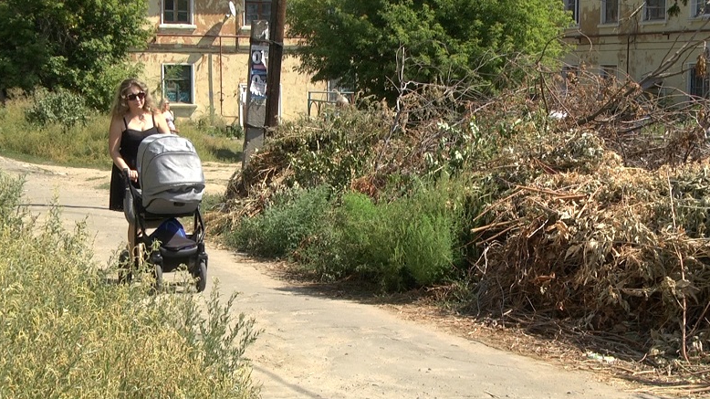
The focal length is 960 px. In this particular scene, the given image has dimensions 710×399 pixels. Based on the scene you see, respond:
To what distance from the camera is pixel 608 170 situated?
8.75m

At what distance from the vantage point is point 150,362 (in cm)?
428

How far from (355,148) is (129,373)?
7806 mm

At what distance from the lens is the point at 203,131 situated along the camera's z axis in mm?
33284

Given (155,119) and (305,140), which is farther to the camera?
(305,140)

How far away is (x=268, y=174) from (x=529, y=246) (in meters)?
5.44

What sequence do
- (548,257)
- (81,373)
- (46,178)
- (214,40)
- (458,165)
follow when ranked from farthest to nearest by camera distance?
(214,40)
(46,178)
(458,165)
(548,257)
(81,373)

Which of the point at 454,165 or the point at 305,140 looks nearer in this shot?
the point at 454,165

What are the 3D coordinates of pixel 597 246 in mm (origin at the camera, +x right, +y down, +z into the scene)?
(1894, 364, 7501)

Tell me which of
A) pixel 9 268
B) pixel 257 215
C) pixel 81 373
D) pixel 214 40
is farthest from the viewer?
pixel 214 40

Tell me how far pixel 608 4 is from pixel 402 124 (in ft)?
86.5

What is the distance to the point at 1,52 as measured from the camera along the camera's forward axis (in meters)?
29.6

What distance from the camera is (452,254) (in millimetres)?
8812

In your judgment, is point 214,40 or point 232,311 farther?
point 214,40

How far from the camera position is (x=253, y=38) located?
48.4 feet

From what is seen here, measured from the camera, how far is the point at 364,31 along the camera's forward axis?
20.1 metres

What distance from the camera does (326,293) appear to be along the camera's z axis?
941 centimetres

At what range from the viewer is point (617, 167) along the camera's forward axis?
8910mm

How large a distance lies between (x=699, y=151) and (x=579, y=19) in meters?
28.7

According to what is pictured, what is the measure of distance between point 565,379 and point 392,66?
1423 cm

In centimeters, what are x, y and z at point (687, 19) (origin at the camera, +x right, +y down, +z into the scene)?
(1124, -607, 3244)

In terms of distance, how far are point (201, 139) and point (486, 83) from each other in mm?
16843

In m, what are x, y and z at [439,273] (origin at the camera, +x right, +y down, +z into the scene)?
(0.78, 0.69, 8.92)
